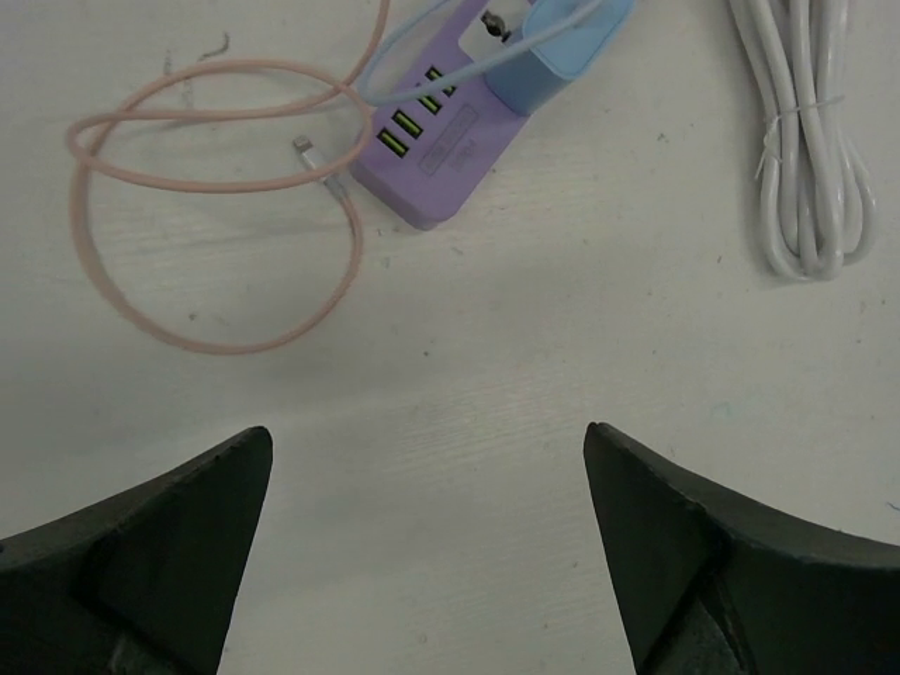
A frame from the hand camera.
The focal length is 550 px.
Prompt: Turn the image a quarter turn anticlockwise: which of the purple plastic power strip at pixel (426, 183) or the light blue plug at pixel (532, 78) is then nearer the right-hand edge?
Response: the purple plastic power strip

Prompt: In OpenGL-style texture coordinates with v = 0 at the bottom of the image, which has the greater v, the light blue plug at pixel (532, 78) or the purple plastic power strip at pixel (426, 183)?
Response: the light blue plug

